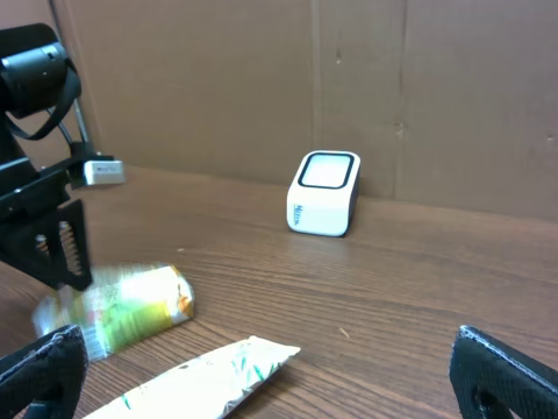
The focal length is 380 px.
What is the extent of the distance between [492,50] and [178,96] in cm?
58.2

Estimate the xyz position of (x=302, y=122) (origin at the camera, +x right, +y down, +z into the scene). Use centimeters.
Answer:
(4.2, -15.4, 67.4)

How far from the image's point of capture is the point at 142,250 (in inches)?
21.00

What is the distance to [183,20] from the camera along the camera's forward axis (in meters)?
0.721

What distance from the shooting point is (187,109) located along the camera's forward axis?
0.804 meters

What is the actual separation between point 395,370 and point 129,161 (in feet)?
2.848

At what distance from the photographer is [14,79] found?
28.8 centimetres

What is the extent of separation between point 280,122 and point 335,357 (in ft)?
1.527

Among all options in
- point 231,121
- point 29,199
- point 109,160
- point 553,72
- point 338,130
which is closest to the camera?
point 29,199

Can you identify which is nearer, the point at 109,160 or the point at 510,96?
the point at 109,160

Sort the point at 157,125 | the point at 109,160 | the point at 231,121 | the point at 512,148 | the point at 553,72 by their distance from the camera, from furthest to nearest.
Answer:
the point at 157,125 > the point at 231,121 > the point at 512,148 > the point at 553,72 > the point at 109,160

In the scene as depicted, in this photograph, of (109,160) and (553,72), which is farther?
(553,72)

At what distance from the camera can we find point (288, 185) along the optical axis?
0.733 metres

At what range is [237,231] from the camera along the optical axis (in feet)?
1.880

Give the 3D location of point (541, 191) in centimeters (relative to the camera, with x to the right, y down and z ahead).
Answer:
(36.5, -2.5, 53.5)

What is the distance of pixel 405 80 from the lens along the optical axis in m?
0.564

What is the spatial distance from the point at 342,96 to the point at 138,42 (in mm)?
483

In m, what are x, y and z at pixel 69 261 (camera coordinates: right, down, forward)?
(-0.184, 0.045, 0.323)

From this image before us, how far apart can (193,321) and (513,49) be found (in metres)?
0.513

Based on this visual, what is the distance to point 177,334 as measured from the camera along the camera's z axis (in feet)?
1.228

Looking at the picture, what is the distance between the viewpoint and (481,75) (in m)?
0.514

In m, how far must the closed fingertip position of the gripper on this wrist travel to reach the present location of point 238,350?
0.228

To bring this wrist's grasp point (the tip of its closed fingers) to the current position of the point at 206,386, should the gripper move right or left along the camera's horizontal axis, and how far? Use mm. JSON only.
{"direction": "left", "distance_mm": 49}

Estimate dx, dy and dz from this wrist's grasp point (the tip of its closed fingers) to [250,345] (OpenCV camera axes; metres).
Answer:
(-0.021, 0.079, 0.221)

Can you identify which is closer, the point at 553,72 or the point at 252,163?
the point at 553,72

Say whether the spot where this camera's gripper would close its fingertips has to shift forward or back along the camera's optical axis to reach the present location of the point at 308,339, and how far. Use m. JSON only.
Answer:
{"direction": "forward", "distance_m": 0.263}

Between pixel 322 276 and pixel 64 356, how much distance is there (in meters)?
0.383
